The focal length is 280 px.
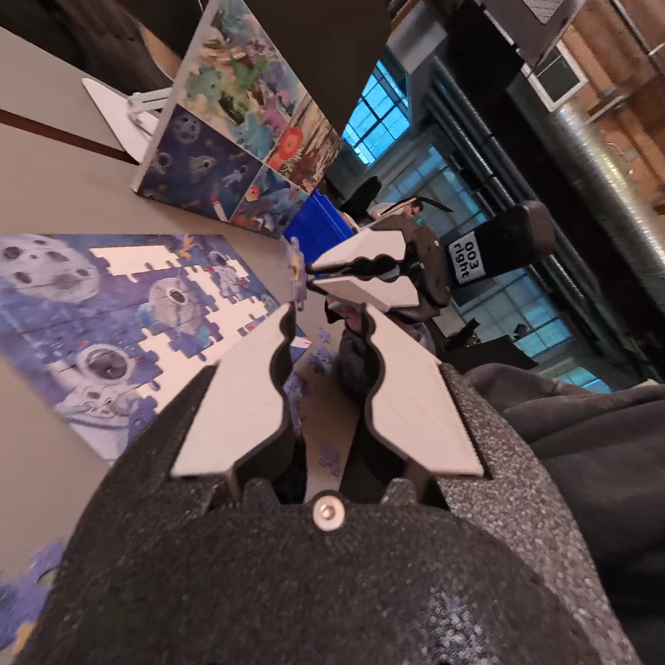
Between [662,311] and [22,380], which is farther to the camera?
[662,311]

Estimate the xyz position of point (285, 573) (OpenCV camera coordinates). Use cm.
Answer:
(-0.7, 3.8, 4.4)

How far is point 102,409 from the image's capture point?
17.9 centimetres

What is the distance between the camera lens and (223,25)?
0.872 ft

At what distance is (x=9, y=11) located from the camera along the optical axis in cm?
131.3

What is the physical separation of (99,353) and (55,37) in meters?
2.423

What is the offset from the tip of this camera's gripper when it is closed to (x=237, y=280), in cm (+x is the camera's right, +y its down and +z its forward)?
(-13.0, -5.7, 23.1)

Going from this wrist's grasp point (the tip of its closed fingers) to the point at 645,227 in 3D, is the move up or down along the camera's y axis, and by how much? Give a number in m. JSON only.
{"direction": "up", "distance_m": 1.024}

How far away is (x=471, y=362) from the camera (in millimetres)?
1384

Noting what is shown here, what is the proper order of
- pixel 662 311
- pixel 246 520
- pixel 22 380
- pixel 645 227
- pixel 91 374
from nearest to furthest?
pixel 246 520
pixel 22 380
pixel 91 374
pixel 645 227
pixel 662 311

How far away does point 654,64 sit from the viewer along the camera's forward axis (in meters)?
2.106

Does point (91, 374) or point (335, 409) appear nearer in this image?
point (91, 374)

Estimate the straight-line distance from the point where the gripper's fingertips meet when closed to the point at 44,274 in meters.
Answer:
0.212

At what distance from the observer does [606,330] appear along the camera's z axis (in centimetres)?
442.5

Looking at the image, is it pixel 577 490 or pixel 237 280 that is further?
pixel 237 280

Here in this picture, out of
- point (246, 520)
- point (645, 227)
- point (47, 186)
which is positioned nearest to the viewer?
point (246, 520)

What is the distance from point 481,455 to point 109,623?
0.238 ft

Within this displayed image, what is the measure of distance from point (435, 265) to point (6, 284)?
0.311m

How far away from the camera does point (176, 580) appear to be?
0.043m

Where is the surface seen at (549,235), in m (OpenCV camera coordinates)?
(0.153, -0.068, 0.196)

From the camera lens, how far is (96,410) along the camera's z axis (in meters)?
0.177

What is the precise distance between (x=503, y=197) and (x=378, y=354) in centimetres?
567.0

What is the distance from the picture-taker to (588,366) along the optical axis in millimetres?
4939

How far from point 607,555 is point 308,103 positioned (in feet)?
1.943

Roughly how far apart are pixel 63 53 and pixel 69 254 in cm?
219.8

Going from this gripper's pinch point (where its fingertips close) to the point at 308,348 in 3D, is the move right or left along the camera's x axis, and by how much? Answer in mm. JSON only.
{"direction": "left", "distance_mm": 37}

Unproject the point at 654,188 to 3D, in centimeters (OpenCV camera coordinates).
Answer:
(333.7, -149.4, 288.9)
